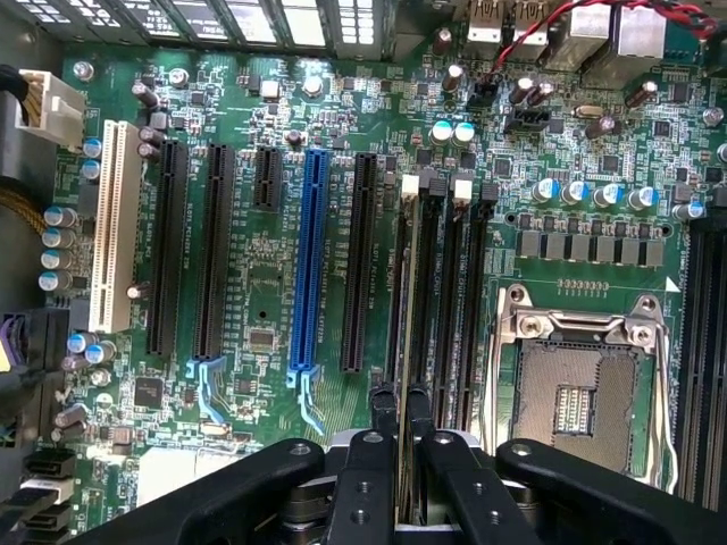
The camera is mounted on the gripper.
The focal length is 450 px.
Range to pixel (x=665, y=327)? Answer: Roughly 184 millimeters
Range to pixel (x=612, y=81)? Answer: Roughly 182 millimeters
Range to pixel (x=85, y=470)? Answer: Roughly 192 millimeters
